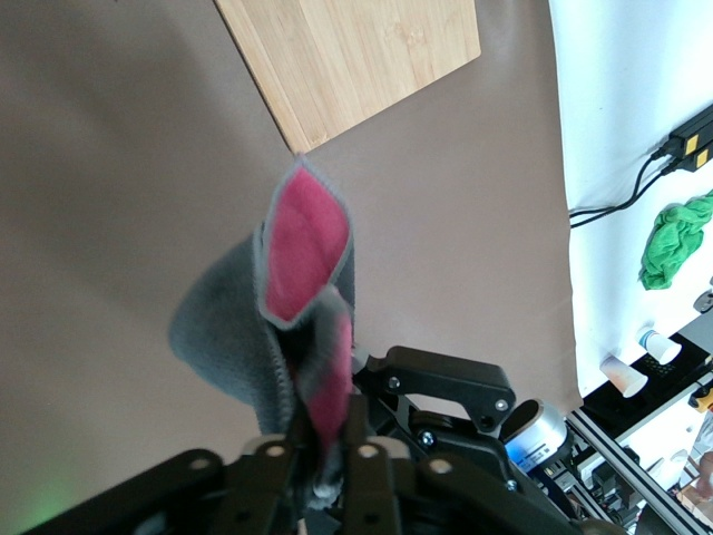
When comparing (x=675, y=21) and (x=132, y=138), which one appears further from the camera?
(x=675, y=21)

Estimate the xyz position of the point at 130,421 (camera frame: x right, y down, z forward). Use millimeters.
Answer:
(-300, 196, 562)

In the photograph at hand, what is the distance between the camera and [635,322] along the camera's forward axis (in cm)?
106.8

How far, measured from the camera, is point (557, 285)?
82.7 cm

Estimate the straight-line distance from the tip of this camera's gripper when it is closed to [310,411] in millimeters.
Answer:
30

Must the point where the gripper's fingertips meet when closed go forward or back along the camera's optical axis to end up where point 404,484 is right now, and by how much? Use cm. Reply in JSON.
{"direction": "back", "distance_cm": 5.4}

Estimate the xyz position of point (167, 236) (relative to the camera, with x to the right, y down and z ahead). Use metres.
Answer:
(-0.202, -0.037, 0.452)

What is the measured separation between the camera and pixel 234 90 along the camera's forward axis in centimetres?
40.5

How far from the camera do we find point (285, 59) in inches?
15.83

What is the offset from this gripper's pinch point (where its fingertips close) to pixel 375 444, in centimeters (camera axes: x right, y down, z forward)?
(1.5, -1.4, -4.3)

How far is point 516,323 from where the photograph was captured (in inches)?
32.89

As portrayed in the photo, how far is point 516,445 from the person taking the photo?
27.4 cm

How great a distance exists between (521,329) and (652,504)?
0.524 m

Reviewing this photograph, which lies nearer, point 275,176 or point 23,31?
point 23,31

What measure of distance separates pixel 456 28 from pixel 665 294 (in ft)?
3.083

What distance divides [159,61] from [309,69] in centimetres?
13.3

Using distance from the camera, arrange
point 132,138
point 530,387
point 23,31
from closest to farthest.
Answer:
point 23,31, point 132,138, point 530,387

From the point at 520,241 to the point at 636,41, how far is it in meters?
0.312

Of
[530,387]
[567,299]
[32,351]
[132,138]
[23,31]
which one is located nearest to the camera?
[23,31]

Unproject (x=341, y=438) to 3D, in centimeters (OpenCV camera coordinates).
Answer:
(-0.6, 5.1, 13.1)

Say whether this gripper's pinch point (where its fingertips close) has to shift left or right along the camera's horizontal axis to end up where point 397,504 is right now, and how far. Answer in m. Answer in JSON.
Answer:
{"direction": "right", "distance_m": 0.018}

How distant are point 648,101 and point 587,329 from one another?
1.671 feet

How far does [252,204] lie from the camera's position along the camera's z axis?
47.3cm

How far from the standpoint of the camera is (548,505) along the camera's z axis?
7.86 inches

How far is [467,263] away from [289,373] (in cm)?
56.8

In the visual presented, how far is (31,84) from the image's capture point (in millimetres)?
340

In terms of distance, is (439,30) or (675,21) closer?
(439,30)
